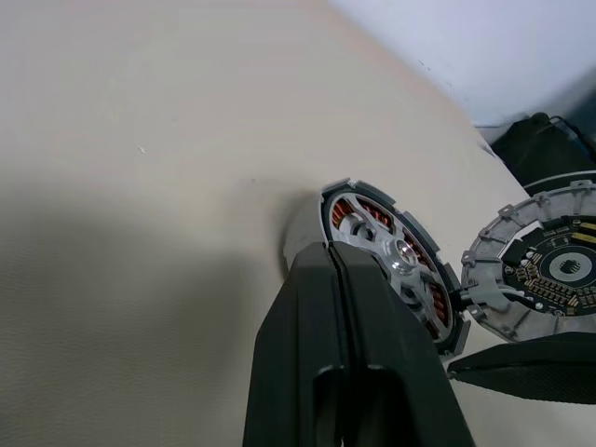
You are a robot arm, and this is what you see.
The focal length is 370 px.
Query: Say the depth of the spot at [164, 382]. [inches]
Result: Depth: 4.2in.
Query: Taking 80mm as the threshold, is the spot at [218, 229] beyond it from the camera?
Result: yes
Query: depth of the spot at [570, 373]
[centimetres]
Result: Roughly 11.6cm.
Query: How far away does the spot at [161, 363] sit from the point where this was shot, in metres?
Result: Roughly 0.111m from the viewpoint.
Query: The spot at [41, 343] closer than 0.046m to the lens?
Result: no
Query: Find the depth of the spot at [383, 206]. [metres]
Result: Maybe 0.196m.
